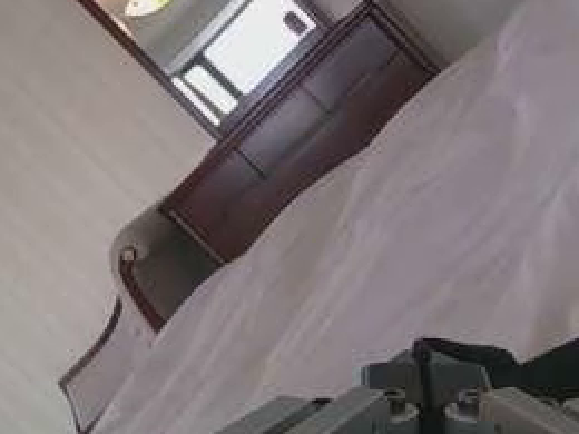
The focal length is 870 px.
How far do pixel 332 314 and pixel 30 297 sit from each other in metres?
3.676

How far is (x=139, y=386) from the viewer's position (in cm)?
143.1

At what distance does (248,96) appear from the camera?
367.1 centimetres

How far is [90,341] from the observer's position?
414.9 centimetres

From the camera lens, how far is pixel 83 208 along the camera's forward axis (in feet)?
13.049

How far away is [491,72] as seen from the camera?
44.00 inches

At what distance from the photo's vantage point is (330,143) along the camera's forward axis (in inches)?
126.84

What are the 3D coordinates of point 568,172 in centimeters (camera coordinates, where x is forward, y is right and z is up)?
(51.5, 17.0, 2.7)

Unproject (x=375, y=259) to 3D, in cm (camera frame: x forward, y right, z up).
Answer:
(70.5, 7.0, -3.4)

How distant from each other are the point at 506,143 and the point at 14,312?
3.787 metres

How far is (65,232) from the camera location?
402.3cm

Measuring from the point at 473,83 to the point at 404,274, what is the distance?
1.961ft

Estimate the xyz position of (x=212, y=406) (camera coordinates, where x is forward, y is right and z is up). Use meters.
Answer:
(0.758, -0.063, -0.160)

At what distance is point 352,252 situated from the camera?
78.8cm

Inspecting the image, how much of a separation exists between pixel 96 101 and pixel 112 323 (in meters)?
0.997

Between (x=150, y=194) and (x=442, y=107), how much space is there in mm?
2839

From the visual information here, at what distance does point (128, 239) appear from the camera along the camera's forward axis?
10.571 feet
